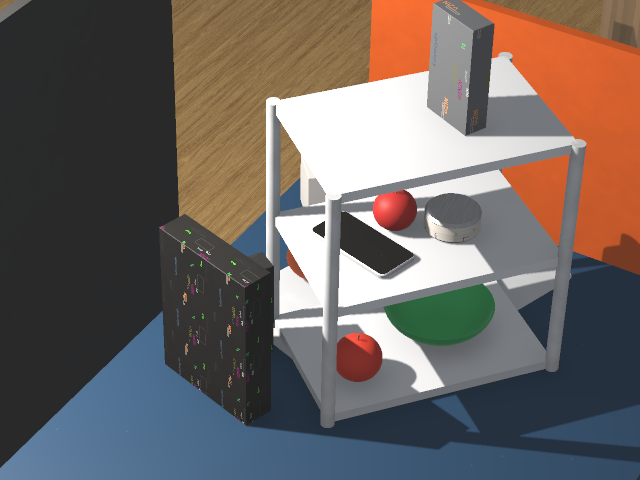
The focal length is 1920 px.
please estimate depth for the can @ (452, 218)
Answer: ~2.82 m
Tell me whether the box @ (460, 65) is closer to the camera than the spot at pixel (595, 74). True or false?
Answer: true
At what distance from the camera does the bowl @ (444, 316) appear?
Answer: ~3.00 m
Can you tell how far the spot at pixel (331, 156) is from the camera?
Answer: ~2.65 m
